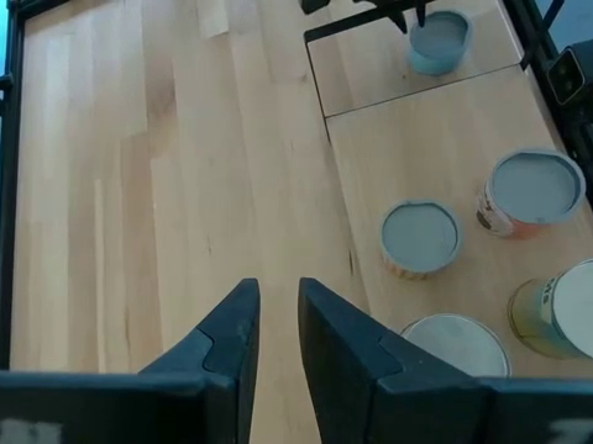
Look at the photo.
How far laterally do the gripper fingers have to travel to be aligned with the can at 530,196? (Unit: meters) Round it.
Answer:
0.22 m to the right
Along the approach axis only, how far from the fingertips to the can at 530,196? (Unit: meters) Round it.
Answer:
0.21 m
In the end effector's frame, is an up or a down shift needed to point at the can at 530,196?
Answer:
down
